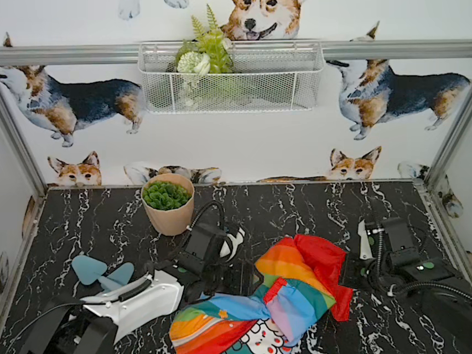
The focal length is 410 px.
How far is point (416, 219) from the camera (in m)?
1.16
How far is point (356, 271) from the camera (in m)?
0.78
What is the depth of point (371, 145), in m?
1.19
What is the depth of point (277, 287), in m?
0.94
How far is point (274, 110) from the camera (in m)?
0.93
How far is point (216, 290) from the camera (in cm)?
80.1
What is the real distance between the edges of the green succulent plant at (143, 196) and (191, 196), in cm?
12.3
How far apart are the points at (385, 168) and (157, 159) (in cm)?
69.2
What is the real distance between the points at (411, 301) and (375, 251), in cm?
10.7
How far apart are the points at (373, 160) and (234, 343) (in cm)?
71.4
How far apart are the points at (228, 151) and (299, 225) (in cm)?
30.1
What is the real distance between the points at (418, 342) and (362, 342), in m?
0.12
